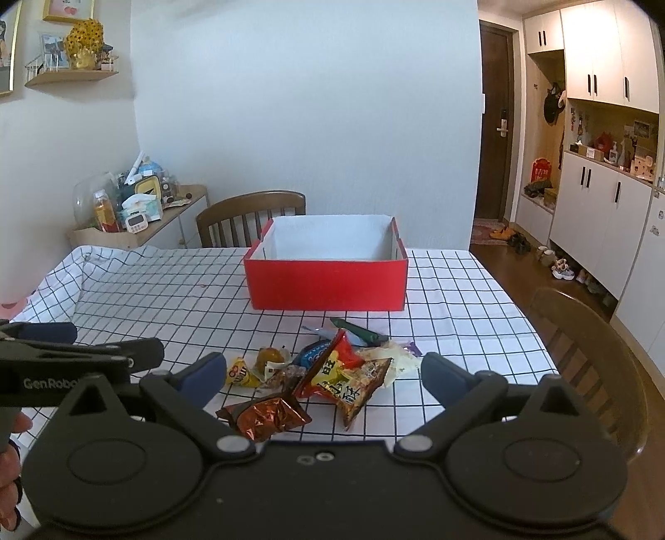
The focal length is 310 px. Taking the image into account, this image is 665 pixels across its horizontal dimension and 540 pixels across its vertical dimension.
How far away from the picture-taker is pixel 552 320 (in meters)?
0.54

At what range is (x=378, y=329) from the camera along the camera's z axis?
514mm

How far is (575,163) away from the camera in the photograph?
168.0 cm

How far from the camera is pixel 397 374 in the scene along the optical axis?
40.9 centimetres

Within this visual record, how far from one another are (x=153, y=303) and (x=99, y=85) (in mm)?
1084

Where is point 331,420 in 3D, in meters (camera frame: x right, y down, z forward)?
(0.006, 0.172, 0.364)

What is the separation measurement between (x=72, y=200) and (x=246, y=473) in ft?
4.06

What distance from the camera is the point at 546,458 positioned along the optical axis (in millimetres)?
43

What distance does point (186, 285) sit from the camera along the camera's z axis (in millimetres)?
664

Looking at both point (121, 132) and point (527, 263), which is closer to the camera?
point (121, 132)

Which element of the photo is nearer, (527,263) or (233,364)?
(233,364)

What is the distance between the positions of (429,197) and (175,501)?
1.47 meters

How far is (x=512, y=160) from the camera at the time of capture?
256.6 cm

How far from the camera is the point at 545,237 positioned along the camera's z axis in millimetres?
2250

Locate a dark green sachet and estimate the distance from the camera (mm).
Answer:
(359, 332), 477 mm

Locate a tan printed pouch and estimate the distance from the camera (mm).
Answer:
(359,388), 340 mm

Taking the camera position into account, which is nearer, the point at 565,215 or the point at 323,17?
the point at 323,17

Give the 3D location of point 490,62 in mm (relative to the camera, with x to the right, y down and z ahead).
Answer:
(1604, -2154, 2128)

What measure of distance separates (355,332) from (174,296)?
0.41 metres
